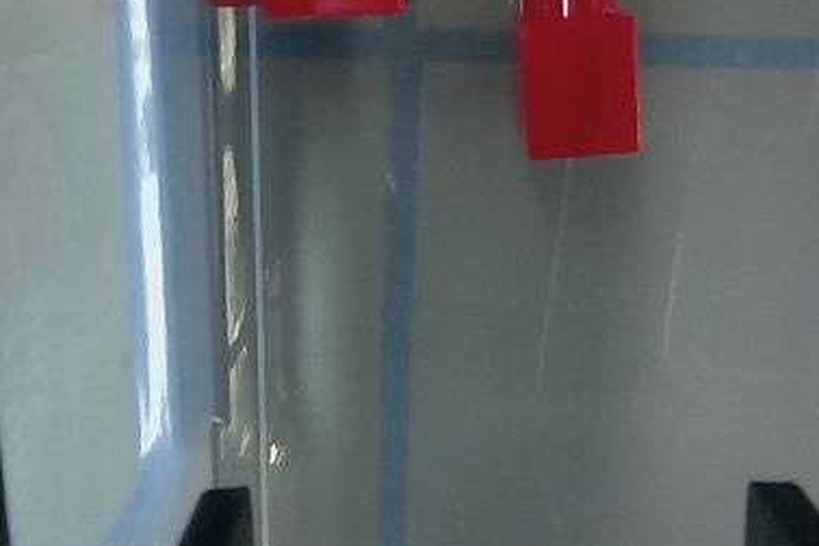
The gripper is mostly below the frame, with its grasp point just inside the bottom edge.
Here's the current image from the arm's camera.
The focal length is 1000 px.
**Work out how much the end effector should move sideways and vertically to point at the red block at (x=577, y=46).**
Translate 28 mm to the right and 76 mm up.

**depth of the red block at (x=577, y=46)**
About 263 mm.

